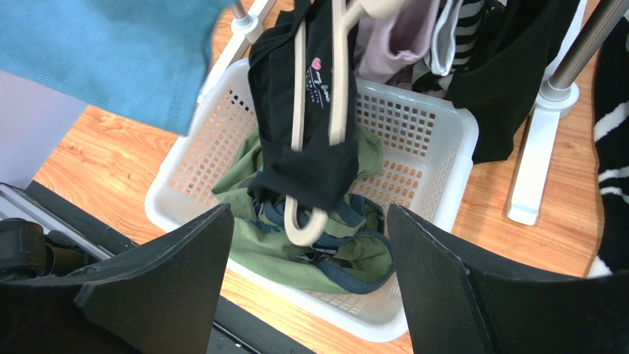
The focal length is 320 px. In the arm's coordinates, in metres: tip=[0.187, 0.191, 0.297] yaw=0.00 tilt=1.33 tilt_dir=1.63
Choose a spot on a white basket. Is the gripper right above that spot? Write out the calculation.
White basket: pixel (426, 131)
Going straight down, the gripper lands at: (360, 277)
Gap right in the picture ≈ 0.095 m
Gap up in the picture ≈ 0.168 m
Picture right, in the arm's axes = (cos(yaw), sin(yaw)) = (cos(0.00), sin(0.00)) = (1.000, 0.000)
Picture up, in the arm's axes = (-sin(yaw), cos(yaw)) = (0.000, 1.000)
Move = gap right * picture right + gap up * picture up = 0.095 * (1.000, 0.000) + 0.168 * (0.000, 1.000) = (0.095, 0.168) m
New position = tip + move = (0.187, 0.191) + (0.095, 0.168) = (0.282, 0.359) m
Length of the move = sqrt(0.095^2 + 0.168^2) = 0.193 m
Lined up (within 0.02 m)? 0.193 >= 0.02, so no
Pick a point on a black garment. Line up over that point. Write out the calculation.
Black garment: pixel (494, 87)
Going straight down, the gripper lands at: (360, 277)
Gap right in the picture ≈ 0.136 m
Gap up in the picture ≈ 0.132 m
Picture right, in the arm's axes = (cos(yaw), sin(yaw)) = (cos(0.00), sin(0.00)) = (1.000, 0.000)
Picture up, in the arm's axes = (-sin(yaw), cos(yaw)) = (0.000, 1.000)
Move = gap right * picture right + gap up * picture up = 0.136 * (1.000, 0.000) + 0.132 * (0.000, 1.000) = (0.136, 0.132) m
New position = tip + move = (0.187, 0.191) + (0.136, 0.132) = (0.323, 0.323) m
Length of the move = sqrt(0.136^2 + 0.132^2) = 0.190 m
Lined up already (within 0.02 m)? 0.190 >= 0.02, so no
